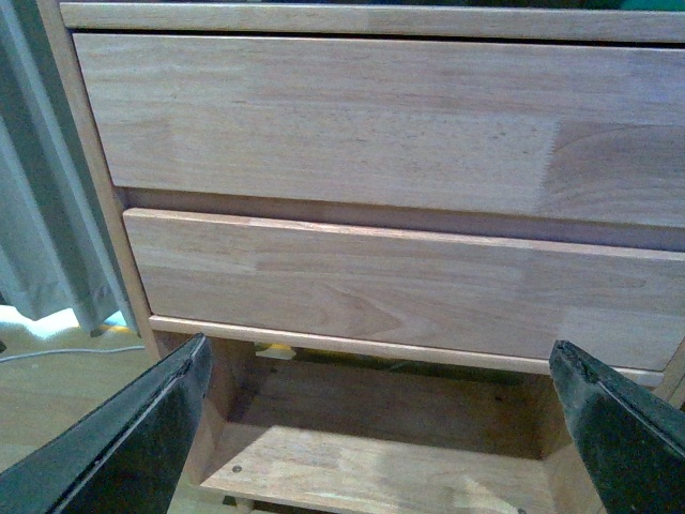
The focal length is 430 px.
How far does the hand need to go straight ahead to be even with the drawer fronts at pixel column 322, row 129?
roughly 27.1 centimeters
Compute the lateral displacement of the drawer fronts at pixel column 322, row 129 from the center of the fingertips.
left: 2.4 centimeters
